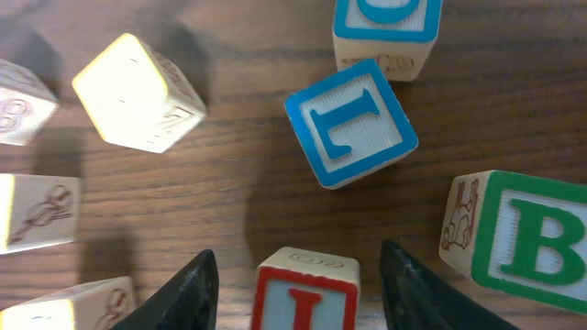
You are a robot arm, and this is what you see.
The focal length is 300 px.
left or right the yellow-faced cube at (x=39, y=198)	Left.
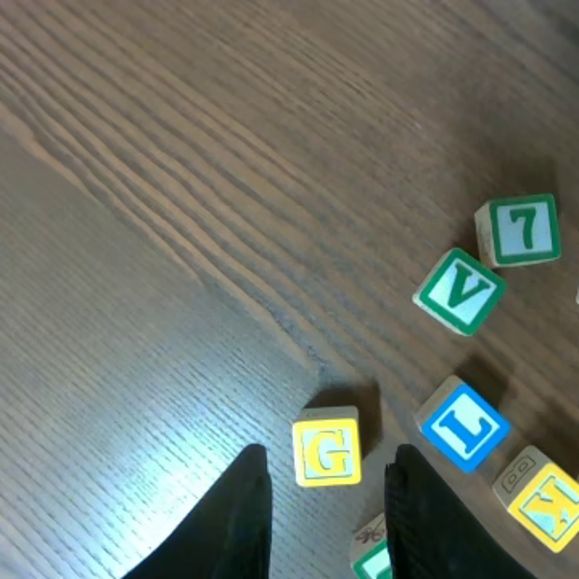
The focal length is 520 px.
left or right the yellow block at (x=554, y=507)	Right.
